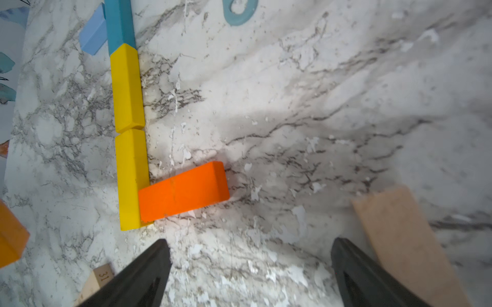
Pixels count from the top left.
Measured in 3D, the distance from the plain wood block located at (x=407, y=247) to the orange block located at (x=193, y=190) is 0.128 metres.
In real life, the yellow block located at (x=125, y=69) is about 0.091 metres long.
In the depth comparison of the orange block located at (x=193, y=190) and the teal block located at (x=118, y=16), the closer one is the orange block.
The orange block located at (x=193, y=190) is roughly 0.028 metres across.
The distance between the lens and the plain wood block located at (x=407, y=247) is 0.082 metres.
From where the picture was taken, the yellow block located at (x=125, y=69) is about 0.184 metres away.
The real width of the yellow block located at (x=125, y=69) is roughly 0.031 metres.
